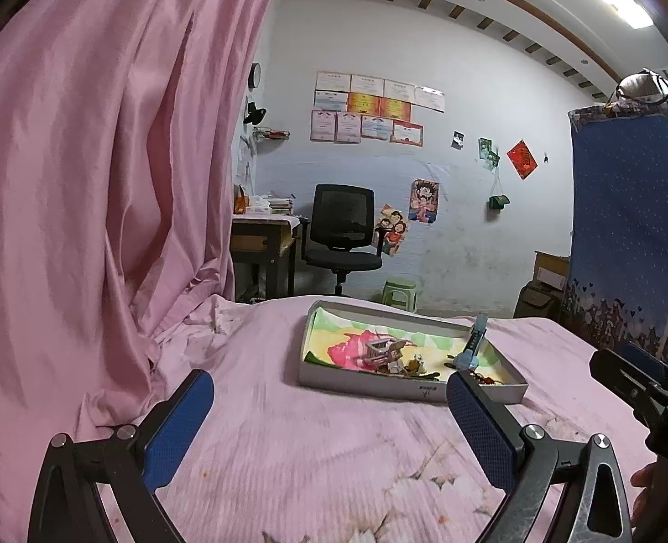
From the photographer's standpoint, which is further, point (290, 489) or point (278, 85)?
point (278, 85)

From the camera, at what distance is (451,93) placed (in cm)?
207.8

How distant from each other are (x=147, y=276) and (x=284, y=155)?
1.89 metres

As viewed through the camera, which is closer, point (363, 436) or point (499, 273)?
point (363, 436)

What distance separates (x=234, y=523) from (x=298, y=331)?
36.9cm

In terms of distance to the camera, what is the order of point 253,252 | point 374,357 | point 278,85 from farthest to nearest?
point 278,85
point 253,252
point 374,357

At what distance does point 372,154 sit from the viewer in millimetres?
2167

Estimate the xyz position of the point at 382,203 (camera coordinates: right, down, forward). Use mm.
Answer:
(398, -560, 2251)

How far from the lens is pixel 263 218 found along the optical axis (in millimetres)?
1072

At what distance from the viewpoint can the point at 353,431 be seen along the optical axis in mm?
249

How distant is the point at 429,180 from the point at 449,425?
7.505ft

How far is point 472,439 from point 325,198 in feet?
6.74

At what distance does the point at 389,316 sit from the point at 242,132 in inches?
63.29

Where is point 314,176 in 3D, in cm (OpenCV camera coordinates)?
(-15.7, -76.6, 217.2)

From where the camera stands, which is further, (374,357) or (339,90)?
(339,90)

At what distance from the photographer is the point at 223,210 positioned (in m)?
0.97

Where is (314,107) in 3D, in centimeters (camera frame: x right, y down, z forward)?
(-15.6, -137.1, 206.3)

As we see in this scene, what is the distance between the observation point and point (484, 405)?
0.248 feet

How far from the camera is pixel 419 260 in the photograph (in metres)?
2.36

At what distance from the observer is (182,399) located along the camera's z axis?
7.8 centimetres

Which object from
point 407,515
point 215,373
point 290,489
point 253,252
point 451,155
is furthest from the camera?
point 451,155

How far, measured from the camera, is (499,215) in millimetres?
2313

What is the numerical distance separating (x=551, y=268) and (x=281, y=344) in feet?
5.99
